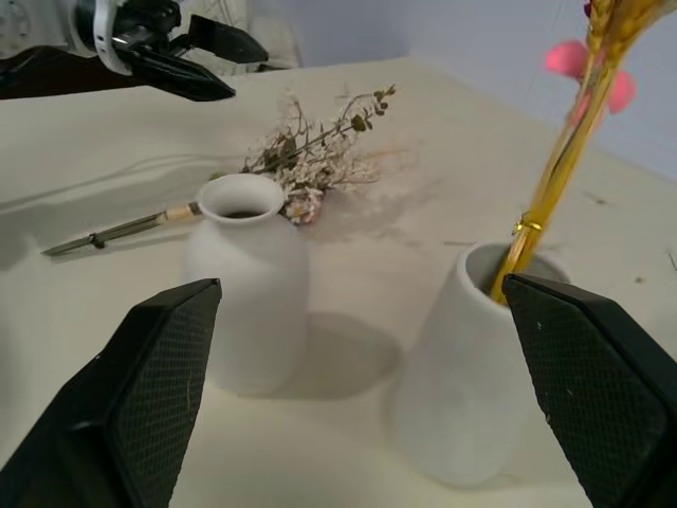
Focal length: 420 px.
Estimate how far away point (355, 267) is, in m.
0.394
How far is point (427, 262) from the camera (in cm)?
40.5
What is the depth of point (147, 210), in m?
0.432
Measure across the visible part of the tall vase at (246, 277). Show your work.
Real size ≈ 14.1 cm
Endpoints: (246, 175), (246, 394)
Apparent size = 394 - 175 = 219 px
